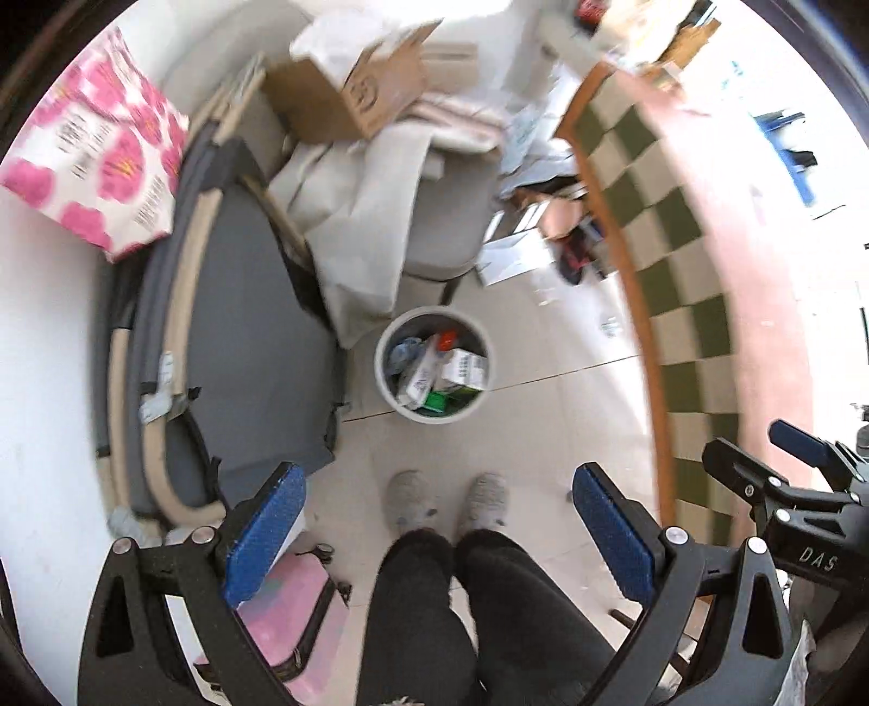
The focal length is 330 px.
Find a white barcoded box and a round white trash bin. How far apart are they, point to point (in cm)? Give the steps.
White barcoded box: at (465, 369), depth: about 68.4 cm
Round white trash bin: at (384, 374), depth: about 69.7 cm
Difference in the image plane: about 16.8 cm
Depth difference = 69.7 - 68.4 = 1.3 cm
Total distance = sqrt(difference in the image plane^2 + depth difference^2) = sqrt(16.8^2 + 1.3^2) = 16.9 cm
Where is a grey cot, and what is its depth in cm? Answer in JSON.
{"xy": [245, 336], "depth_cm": 35.9}
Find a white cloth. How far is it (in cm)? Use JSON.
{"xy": [369, 213], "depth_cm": 43.9}
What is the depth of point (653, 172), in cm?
33.1
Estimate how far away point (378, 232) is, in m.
0.464
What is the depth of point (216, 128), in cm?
24.0
